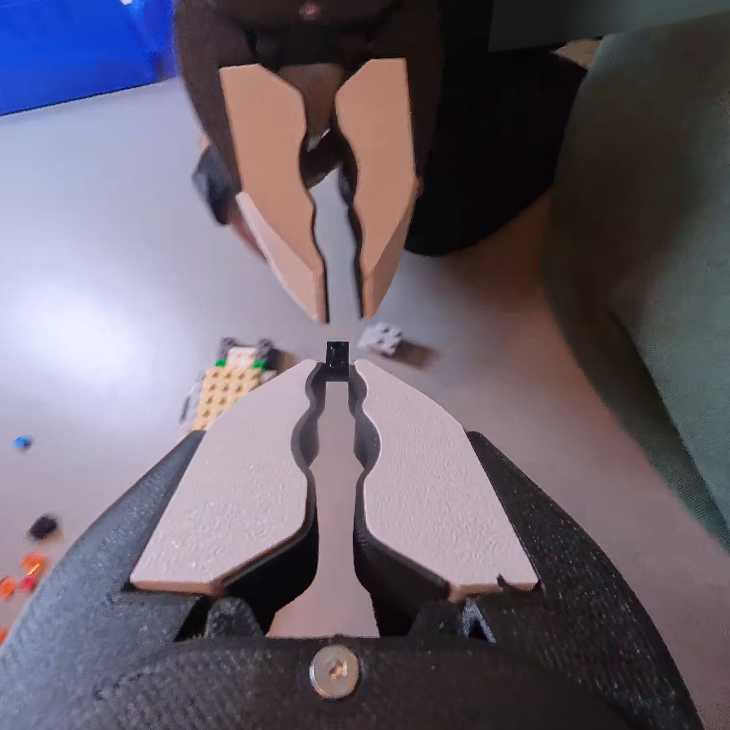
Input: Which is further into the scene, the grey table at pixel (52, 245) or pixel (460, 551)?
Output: grey table at pixel (52, 245)
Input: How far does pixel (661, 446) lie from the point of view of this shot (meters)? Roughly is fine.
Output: 0.20
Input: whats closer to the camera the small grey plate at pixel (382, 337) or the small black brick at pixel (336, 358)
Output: small black brick
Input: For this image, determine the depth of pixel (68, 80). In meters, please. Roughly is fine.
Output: 0.38
